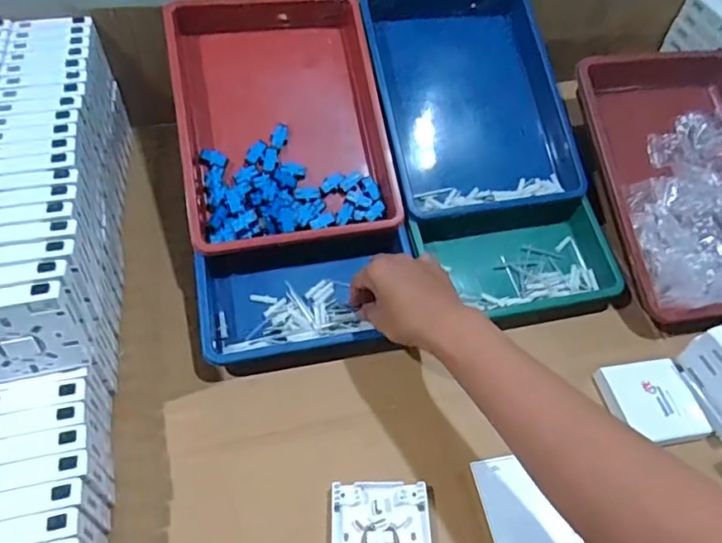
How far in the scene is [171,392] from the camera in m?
0.564

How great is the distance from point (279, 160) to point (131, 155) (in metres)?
0.235

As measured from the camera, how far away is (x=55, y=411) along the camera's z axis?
45.6cm

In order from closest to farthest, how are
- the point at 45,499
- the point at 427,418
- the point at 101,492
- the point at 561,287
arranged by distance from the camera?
the point at 45,499 → the point at 101,492 → the point at 427,418 → the point at 561,287

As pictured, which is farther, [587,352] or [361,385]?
[587,352]

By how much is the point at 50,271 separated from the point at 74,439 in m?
0.135

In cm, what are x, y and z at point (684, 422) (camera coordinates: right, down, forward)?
(33.0, 15.4, 56.3)

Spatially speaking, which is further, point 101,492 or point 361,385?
point 361,385

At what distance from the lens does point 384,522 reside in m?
0.497

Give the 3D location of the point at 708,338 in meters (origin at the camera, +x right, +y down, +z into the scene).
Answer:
(0.354, 0.068, 0.560)

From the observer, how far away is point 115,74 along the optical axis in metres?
0.712

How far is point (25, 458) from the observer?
43.3 cm

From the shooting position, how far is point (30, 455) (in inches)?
17.11

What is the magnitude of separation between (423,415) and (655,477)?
0.828 feet

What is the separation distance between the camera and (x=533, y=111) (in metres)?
0.717

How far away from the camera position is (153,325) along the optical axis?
0.604 metres

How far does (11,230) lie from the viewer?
45.9 centimetres

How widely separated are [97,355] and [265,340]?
0.532ft

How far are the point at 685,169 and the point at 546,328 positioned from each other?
270 millimetres

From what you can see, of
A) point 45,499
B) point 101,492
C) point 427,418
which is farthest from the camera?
point 427,418

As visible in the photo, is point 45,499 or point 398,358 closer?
point 45,499

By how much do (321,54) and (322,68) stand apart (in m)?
0.017

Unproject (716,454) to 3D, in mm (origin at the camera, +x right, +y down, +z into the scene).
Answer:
(360, 185, 559)
